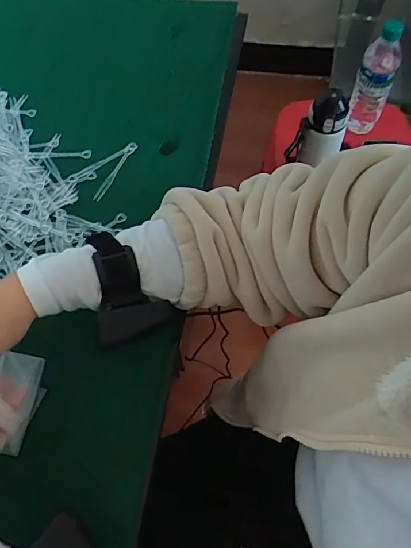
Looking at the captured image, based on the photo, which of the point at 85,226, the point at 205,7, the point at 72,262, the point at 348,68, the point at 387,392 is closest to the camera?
the point at 387,392

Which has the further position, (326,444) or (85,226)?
(85,226)

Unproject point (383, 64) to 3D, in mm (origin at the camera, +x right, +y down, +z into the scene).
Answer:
(319, -377, 819)

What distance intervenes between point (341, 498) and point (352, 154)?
0.253m

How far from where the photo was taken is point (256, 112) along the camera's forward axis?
1490mm

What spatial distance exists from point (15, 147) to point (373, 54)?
2.058 feet

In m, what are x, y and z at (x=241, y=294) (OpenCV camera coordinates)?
(0.034, 0.019, 0.418)

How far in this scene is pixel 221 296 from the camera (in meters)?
0.416

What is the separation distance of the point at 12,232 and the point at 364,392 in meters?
0.386

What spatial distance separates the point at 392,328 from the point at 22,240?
37.8cm

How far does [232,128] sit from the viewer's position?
1.463 m

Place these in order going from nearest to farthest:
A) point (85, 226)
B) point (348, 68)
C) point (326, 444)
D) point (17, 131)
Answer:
point (326, 444)
point (85, 226)
point (17, 131)
point (348, 68)

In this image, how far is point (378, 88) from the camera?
0.829 metres

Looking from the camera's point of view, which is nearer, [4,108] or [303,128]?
[4,108]

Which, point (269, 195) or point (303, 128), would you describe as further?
point (303, 128)

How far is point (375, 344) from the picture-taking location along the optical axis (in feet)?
0.942

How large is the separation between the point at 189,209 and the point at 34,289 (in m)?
0.148

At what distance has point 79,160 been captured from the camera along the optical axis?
0.530m

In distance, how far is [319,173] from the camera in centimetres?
35.1

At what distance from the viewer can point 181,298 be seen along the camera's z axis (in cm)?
41.2

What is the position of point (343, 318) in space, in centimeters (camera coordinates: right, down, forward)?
(9.6, 3.1, 31.5)

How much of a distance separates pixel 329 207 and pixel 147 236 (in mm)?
158

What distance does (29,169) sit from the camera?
0.519m
